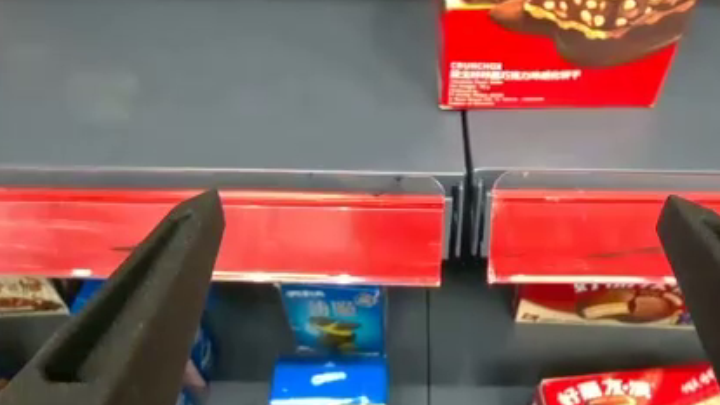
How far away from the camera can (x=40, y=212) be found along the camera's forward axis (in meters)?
0.246

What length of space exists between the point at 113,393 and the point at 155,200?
173 mm

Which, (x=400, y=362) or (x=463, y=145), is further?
(x=400, y=362)

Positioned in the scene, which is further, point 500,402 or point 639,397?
point 500,402

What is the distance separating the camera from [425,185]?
0.226 m

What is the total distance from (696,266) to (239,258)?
183 millimetres

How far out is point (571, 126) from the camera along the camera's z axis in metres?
0.239

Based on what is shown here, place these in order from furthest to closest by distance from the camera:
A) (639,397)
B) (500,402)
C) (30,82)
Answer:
1. (500,402)
2. (639,397)
3. (30,82)

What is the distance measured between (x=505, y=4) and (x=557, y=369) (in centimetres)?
49.0

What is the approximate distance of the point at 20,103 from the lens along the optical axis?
27.7cm

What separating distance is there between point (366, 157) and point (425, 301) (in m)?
0.452

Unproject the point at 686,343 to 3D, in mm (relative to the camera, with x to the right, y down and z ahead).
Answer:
(365, 158, 599)

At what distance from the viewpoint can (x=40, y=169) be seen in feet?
0.807

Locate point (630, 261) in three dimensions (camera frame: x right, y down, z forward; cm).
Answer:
(11.2, 2.4, 22.5)

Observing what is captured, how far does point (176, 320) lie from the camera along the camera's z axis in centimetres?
9.8

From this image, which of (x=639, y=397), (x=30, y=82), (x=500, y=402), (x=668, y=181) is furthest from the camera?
(x=500, y=402)

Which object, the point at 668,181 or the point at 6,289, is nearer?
the point at 668,181

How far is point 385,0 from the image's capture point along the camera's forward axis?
32.1 centimetres

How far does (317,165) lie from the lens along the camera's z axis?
0.235 m

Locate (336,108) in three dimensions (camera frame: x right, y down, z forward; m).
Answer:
(-0.010, -0.042, 0.260)

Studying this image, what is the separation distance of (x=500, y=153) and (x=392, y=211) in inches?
1.99

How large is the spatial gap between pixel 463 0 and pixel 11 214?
0.669 feet

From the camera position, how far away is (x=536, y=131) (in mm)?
239
